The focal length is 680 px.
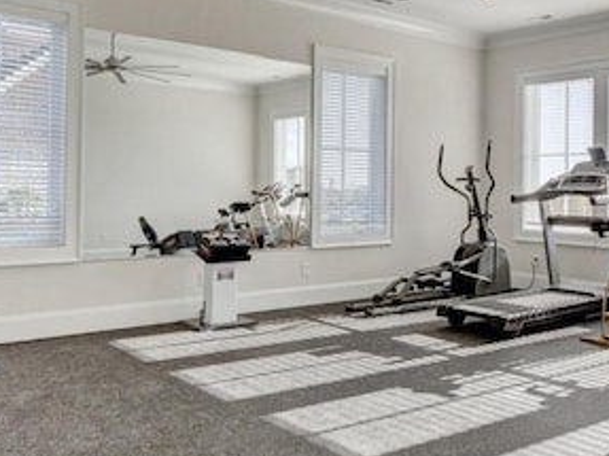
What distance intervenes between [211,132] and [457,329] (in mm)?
2959

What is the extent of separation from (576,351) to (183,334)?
3089 millimetres

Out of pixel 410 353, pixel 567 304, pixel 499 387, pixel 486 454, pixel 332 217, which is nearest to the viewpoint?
pixel 486 454

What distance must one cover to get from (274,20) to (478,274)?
3.27m

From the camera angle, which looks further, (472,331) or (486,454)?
(472,331)

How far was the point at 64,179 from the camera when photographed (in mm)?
5623

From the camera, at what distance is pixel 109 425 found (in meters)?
3.60

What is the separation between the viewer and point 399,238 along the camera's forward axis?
25.6ft

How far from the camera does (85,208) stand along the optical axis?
581cm

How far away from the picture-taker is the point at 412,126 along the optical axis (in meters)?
7.85

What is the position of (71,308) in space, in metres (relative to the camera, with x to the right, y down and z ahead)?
(-1.84, 0.62, 5.70)

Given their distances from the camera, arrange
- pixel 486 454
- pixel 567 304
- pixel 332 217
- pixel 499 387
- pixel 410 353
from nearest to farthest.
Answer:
pixel 486 454
pixel 499 387
pixel 410 353
pixel 567 304
pixel 332 217

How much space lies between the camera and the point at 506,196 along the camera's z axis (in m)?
8.41

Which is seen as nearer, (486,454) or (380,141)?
(486,454)

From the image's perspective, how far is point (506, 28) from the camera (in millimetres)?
7998

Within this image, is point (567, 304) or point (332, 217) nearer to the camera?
point (567, 304)

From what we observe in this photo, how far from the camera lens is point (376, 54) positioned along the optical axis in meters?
7.44

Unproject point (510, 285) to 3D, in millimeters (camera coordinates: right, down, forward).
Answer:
(2236, 611, 7293)

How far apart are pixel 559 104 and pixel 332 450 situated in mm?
5954

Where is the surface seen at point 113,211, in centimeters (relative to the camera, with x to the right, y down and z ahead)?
(-162, -16, 603)

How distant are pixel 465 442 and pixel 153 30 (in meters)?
4.37

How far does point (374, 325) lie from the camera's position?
6061 mm

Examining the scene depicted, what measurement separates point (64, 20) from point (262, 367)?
3.20 m
